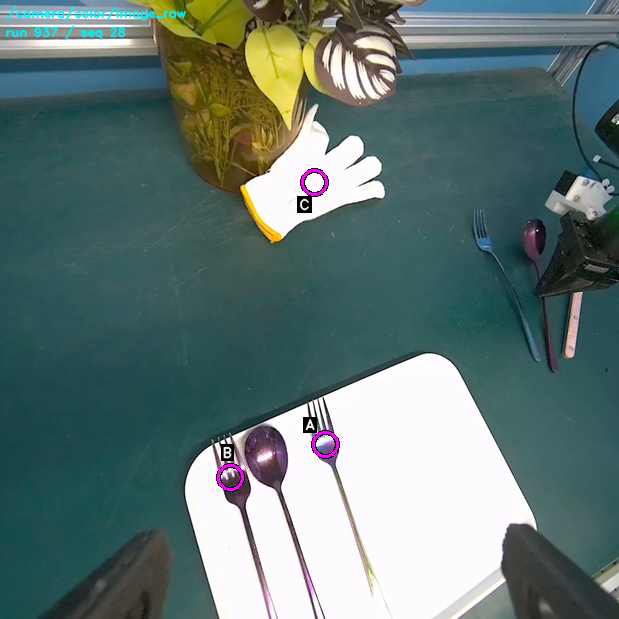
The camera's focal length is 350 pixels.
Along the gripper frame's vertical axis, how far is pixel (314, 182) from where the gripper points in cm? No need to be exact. Up by 5 cm
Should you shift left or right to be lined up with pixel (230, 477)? Left
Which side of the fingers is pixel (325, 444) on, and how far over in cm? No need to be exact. Left by 1 cm
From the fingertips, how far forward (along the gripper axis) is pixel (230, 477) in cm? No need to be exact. Approximately 16 cm
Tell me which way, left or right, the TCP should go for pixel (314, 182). Left
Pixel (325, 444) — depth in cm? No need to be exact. Approximately 34 cm
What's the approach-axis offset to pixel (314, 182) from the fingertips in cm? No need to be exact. Approximately 40 cm
